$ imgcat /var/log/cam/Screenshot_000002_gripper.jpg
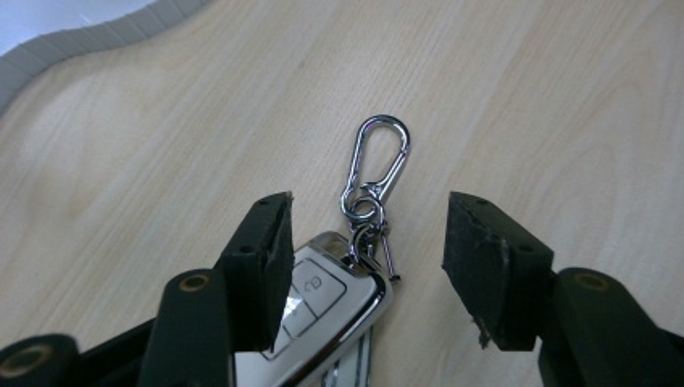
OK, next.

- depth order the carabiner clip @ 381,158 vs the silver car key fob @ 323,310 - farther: carabiner clip
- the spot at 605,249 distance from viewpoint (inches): 5.1
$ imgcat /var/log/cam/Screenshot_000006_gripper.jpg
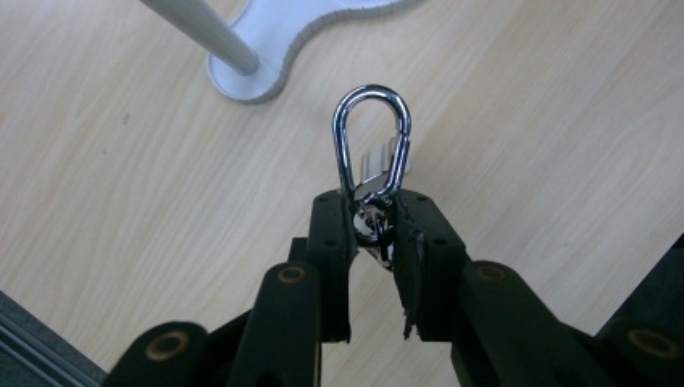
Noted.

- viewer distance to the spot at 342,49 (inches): 10.4
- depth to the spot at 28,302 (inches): 11.8
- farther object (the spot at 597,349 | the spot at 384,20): spot at 384,20
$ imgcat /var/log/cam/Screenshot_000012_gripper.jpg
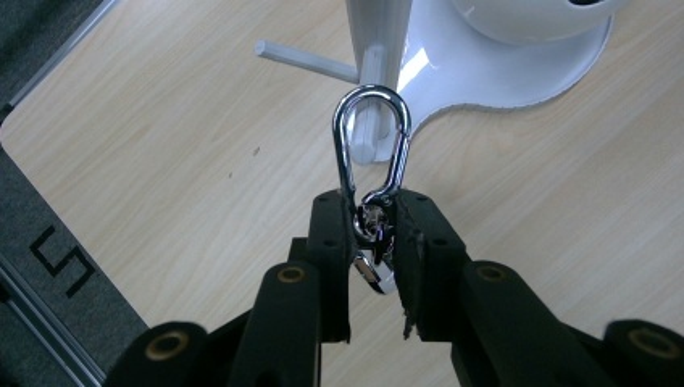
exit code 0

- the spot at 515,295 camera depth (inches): 2.5
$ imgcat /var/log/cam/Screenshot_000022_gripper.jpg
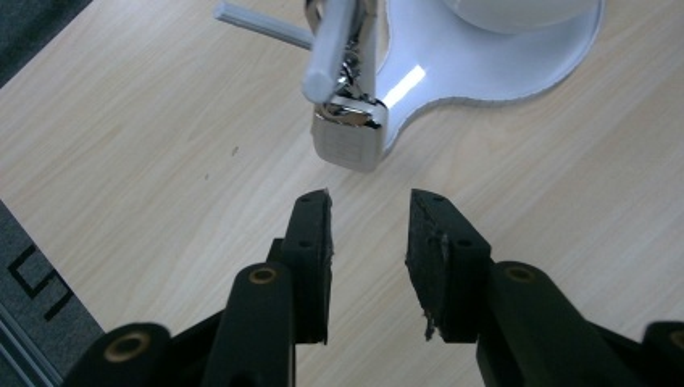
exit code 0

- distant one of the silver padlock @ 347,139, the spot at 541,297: silver padlock @ 347,139
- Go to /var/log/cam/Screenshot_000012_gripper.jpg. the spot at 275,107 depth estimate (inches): 12.7
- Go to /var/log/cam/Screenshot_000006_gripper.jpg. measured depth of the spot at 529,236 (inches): 10.3
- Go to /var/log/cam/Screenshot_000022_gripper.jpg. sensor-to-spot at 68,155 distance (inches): 12.5
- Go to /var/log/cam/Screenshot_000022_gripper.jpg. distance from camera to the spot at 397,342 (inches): 11.0
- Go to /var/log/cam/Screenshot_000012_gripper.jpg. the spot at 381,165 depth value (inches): 12.2
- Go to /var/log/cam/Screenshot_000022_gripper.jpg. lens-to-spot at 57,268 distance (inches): 12.2
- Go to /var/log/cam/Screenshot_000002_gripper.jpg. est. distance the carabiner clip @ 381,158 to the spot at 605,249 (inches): 3.5
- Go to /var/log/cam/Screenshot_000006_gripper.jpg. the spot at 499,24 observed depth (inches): 10.0
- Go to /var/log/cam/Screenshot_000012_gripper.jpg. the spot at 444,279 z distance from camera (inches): 3.0
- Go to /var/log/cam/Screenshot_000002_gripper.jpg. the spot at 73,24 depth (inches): 6.1
